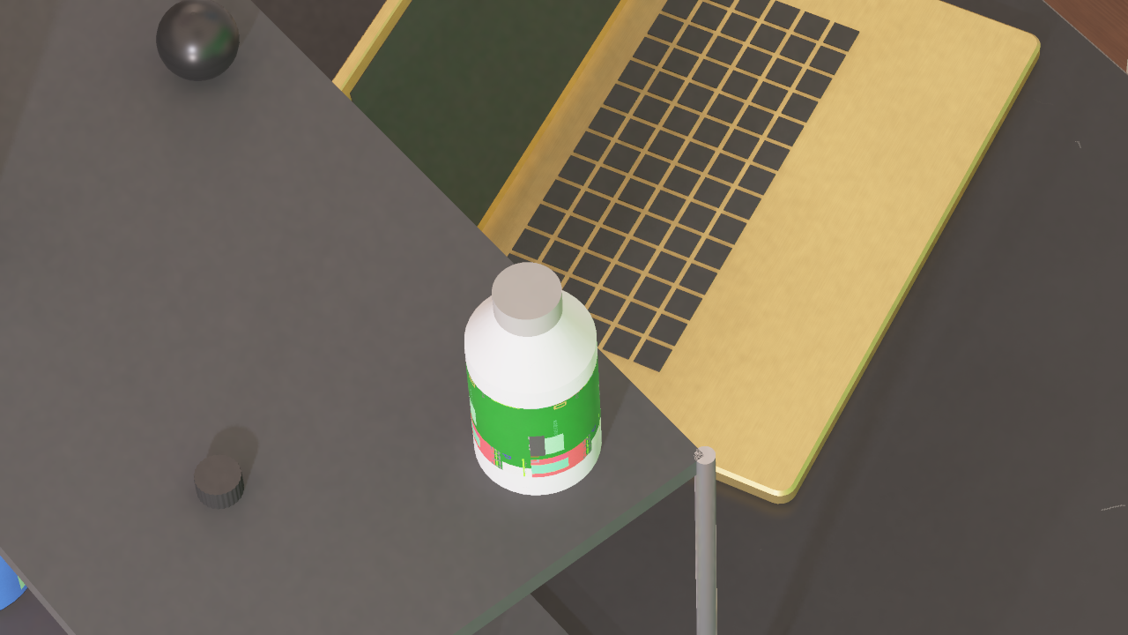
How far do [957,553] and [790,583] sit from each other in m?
0.091

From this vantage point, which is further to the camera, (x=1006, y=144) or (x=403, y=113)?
(x=1006, y=144)

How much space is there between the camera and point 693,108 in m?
2.322

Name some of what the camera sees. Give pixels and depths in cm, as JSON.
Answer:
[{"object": "laptop", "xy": [707, 180], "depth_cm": 229.2}, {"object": "bottle", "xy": [533, 383], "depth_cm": 174.2}]

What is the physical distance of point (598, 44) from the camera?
2350mm

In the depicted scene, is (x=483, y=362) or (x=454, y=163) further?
(x=454, y=163)

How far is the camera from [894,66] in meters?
2.335

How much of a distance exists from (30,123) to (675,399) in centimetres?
43.8

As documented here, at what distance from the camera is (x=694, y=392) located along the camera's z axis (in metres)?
2.212

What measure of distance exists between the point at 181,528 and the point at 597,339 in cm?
47.3

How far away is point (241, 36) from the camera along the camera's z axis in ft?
6.449

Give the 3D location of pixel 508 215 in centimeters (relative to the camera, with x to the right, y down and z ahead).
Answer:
(-3.1, -5.7, 228.4)

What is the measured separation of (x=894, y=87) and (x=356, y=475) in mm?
614

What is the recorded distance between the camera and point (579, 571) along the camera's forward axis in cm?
216.5

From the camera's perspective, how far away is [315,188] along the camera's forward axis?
191.2 cm

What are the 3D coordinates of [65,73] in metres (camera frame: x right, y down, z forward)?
(-0.241, -0.118, 1.956)

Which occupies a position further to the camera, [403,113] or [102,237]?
[403,113]

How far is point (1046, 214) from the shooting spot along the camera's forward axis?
7.501ft
